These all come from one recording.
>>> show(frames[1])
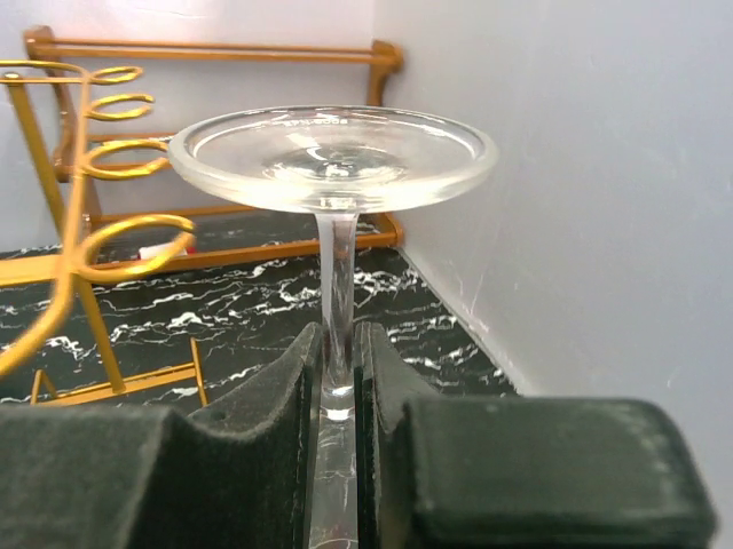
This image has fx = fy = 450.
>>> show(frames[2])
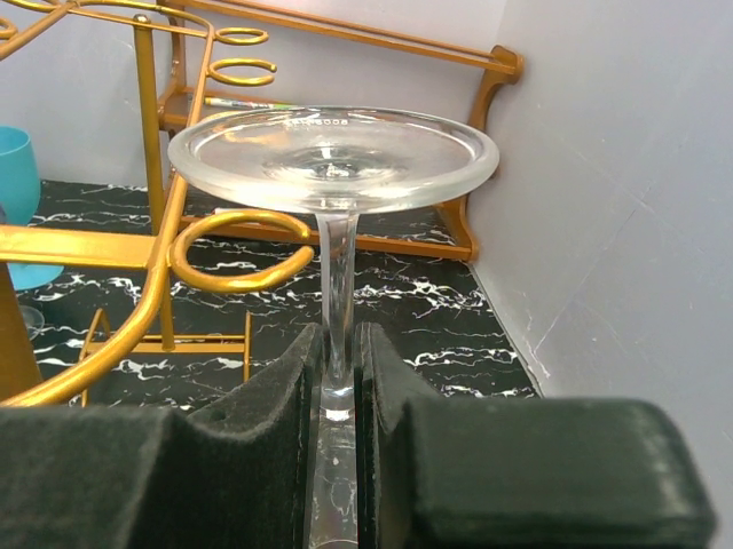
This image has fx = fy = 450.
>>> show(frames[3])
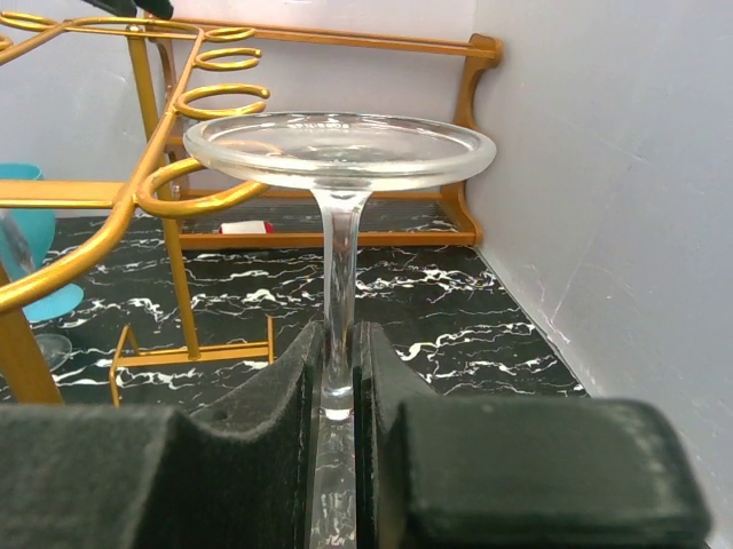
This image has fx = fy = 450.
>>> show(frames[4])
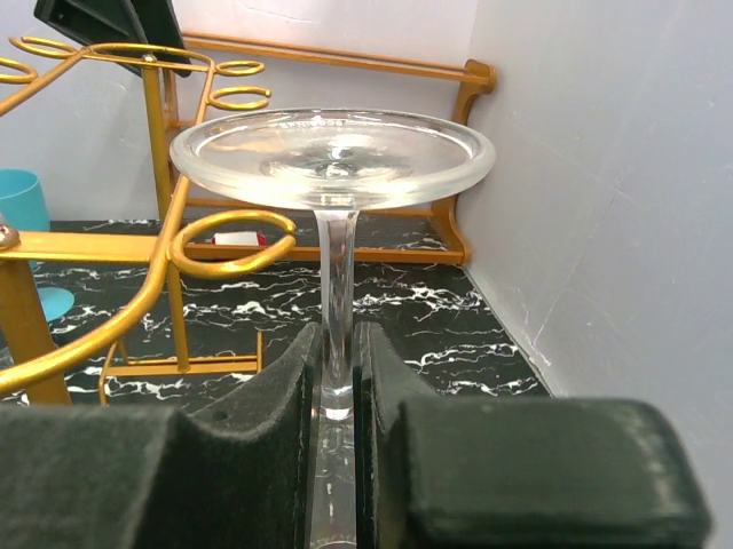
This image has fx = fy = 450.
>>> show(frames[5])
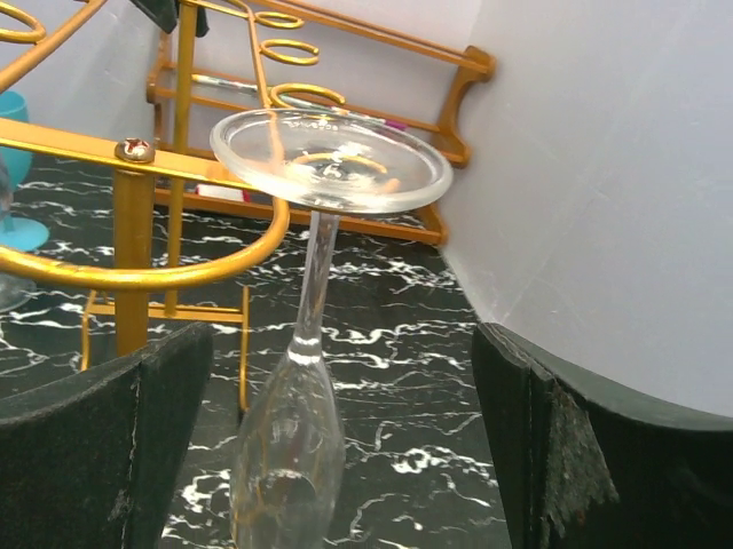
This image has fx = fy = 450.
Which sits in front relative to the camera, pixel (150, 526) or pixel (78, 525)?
Pixel (78, 525)
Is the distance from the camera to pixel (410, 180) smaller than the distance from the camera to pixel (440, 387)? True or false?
True
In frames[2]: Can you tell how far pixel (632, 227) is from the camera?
0.455 metres
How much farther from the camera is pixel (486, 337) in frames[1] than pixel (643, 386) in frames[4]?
0.146 metres
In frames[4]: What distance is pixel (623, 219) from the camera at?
0.473 metres
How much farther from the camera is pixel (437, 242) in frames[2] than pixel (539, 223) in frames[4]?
0.163 metres
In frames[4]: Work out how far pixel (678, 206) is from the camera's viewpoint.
0.413 metres
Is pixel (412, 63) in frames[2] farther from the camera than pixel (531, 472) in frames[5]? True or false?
True
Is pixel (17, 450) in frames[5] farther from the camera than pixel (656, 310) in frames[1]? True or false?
False
